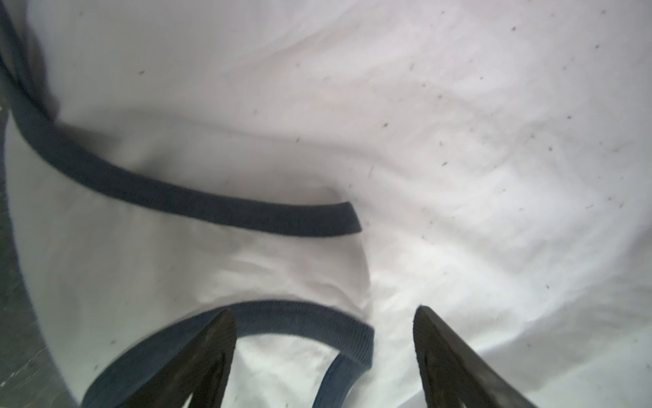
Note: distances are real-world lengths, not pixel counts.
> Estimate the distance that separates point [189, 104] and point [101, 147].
62 millimetres
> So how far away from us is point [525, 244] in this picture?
136 millimetres
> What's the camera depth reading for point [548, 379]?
139 millimetres
